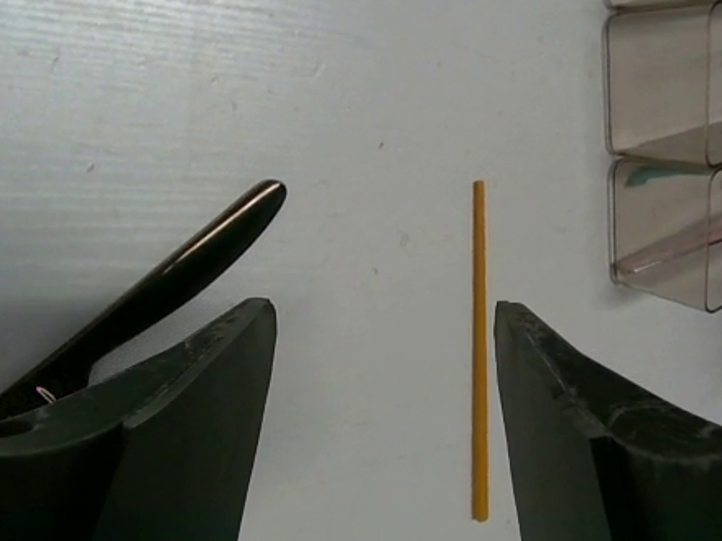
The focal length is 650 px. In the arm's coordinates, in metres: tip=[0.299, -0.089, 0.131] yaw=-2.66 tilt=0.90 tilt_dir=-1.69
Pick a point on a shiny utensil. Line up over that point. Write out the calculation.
Shiny utensil: at (211, 252)
Where the gripper would land: (215, 240)
Gap right in the picture ≈ -0.002 m
Gap up in the picture ≈ -0.004 m
Picture right, in the arm's axes = (cos(yaw), sin(yaw)) = (cos(-2.66), sin(-2.66)) = (-0.886, -0.463)
Picture up, in the arm's axes = (-sin(yaw), cos(yaw)) = (0.463, -0.886)
Move = gap right * picture right + gap up * picture up = -0.002 * (-0.886, -0.463) + (-0.004) * (0.463, -0.886) = (0.000, 0.004) m
Goal = tip + move = (0.299, -0.089) + (0.000, 0.004) = (0.299, -0.085) m
Distance to move = sqrt(0.000^2 + 0.004^2) = 0.004 m
Already lined up (within 0.02 m)? 0.004 < 0.02, so yes
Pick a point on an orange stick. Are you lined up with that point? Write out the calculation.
Orange stick: at (481, 467)
Where the gripper would land: (215, 240)
Gap right in the picture ≈ 0.140 m
Gap up in the picture ≈ -0.140 m
Picture right, in the arm's axes = (cos(yaw), sin(yaw)) = (cos(-2.66), sin(-2.66)) = (-0.886, -0.463)
Picture up, in the arm's axes = (-sin(yaw), cos(yaw)) = (0.463, -0.886)
Move = gap right * picture right + gap up * picture up = 0.140 * (-0.886, -0.463) + (-0.140) * (0.463, -0.886) = (-0.189, 0.059) m
Goal = tip + move = (0.299, -0.089) + (-0.189, 0.059) = (0.110, -0.030) m
Distance to move = sqrt((-0.189)^2 + 0.059^2) = 0.198 m
Lined up (within 0.02 m)? 0.198 >= 0.02, so no
